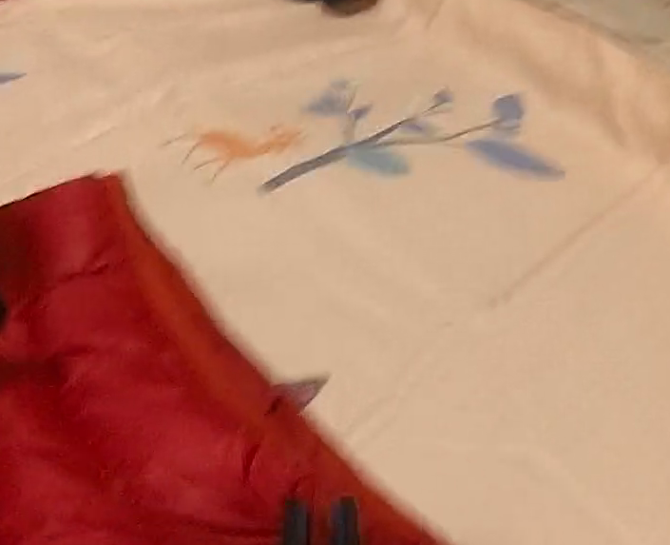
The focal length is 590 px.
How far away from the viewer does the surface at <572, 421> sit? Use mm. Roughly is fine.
~242 millimeters
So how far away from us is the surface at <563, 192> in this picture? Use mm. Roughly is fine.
~362 millimeters
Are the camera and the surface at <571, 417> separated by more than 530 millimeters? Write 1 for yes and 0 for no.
0
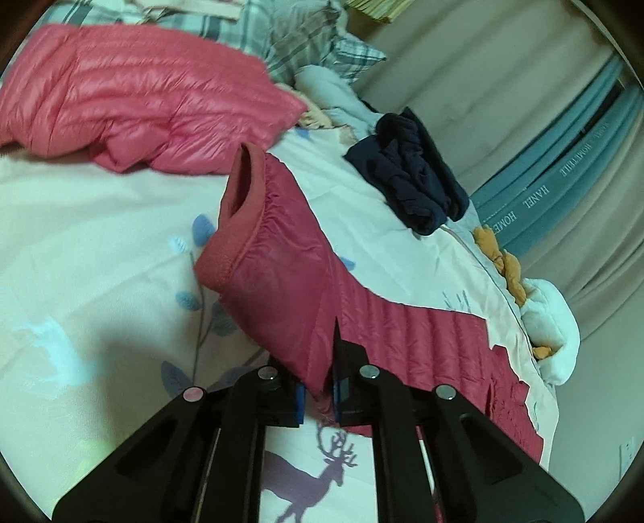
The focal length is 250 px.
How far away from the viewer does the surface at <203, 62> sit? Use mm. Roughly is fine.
~233 millimeters
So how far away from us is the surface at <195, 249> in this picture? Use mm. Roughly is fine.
~195 millimeters
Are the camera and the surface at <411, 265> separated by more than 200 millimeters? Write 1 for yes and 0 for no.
1
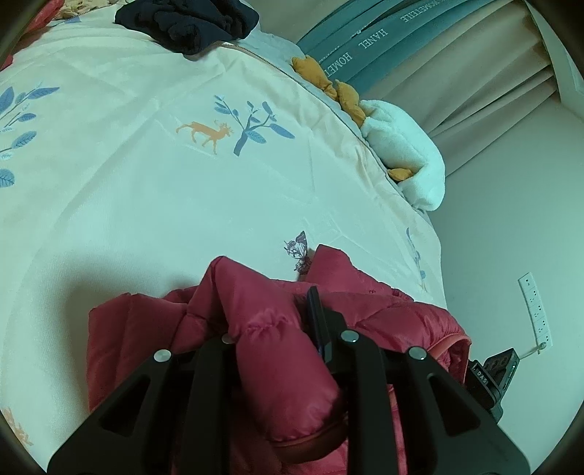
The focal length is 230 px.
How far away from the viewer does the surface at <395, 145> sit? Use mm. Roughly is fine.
~644 millimeters
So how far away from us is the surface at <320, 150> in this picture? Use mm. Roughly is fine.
~468 millimeters
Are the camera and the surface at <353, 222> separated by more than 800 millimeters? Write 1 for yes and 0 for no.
0
